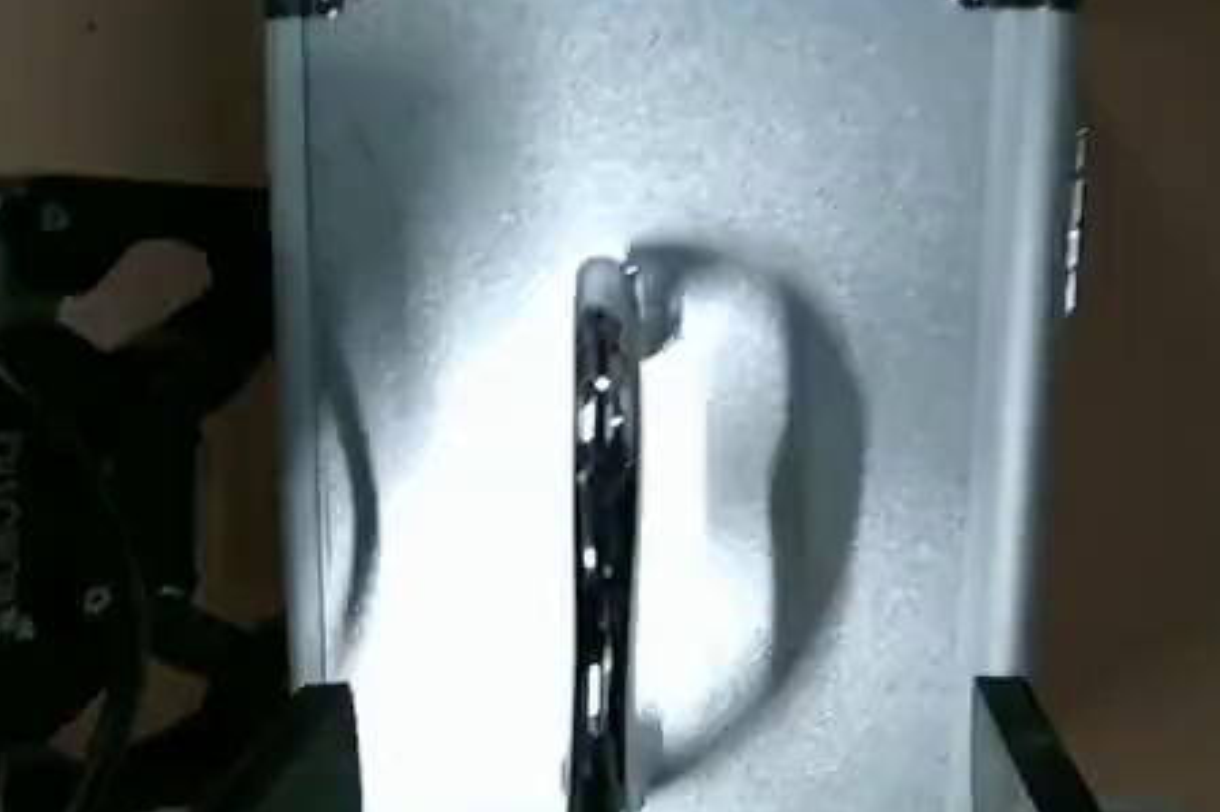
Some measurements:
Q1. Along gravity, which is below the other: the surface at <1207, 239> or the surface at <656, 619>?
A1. the surface at <1207, 239>

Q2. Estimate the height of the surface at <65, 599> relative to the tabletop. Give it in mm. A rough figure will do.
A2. 176 millimeters

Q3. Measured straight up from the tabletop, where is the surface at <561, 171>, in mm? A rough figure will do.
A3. 156 millimeters

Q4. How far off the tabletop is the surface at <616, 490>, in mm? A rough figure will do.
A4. 180 millimeters

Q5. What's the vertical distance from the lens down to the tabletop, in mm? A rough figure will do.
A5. 340 millimeters

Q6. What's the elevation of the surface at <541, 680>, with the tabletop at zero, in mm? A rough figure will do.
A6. 156 millimeters

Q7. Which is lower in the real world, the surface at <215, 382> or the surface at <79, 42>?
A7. the surface at <79, 42>

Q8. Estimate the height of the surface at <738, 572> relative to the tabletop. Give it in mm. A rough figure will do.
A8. 154 millimeters

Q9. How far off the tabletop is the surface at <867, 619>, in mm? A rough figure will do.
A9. 153 millimeters

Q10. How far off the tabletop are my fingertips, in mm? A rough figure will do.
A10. 200 millimeters

